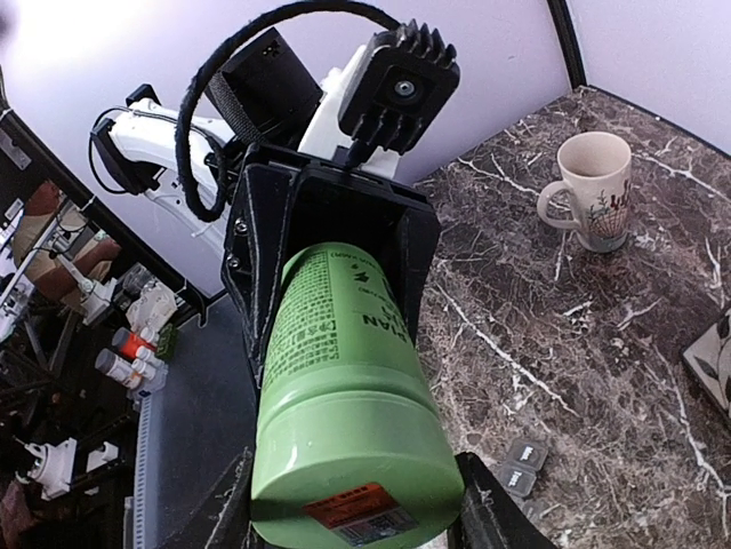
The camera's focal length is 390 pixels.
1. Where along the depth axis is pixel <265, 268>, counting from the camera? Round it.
14 cm
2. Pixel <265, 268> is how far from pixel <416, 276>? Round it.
7 cm
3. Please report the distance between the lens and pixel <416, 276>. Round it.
17 cm
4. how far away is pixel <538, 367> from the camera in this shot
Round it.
41 cm
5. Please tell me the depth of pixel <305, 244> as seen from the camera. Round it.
19 cm
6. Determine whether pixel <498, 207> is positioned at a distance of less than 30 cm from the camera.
No
